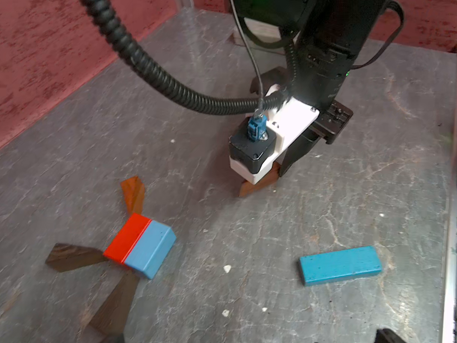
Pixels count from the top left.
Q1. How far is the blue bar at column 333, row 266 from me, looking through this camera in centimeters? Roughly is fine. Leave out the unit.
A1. 29

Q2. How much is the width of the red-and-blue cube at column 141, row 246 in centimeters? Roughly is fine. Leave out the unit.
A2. 6

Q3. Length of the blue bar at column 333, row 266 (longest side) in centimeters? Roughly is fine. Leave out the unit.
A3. 9

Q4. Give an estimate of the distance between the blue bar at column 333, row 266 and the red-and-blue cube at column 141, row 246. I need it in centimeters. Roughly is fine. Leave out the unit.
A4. 23

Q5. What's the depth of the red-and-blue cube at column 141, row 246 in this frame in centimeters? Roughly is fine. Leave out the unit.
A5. 30

